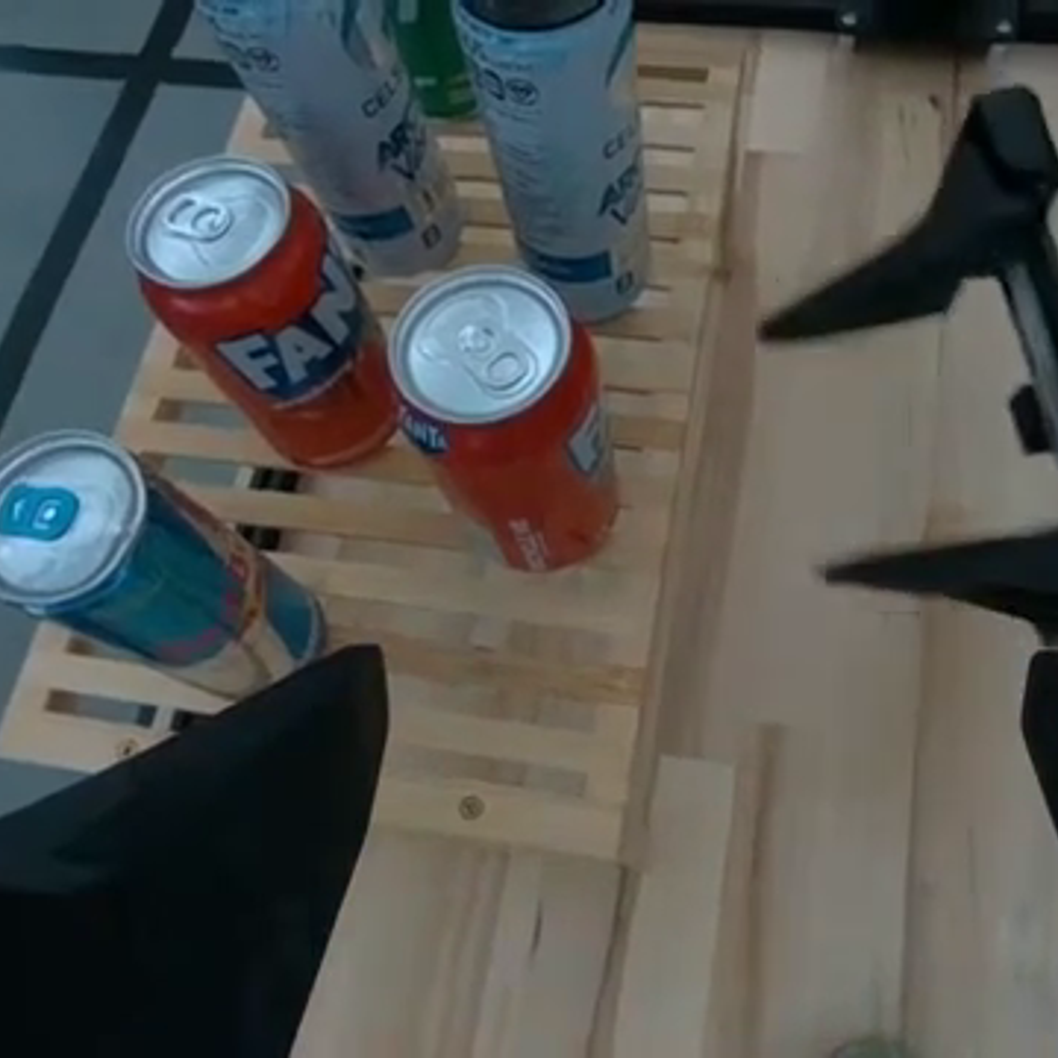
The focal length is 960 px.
Operator: Tell me if the red aluminium can at [248, 283] would slide into a 10 cm opening without touching the sides.
Robot: Yes
Operator: Please, the length of the red aluminium can at [248, 283] (centimeters)?
Robot: Roughly 12.1 cm
Operator: What is the depth value of the red aluminium can at [248, 283] (centimeters)?
Robot: Roughly 29.9 cm
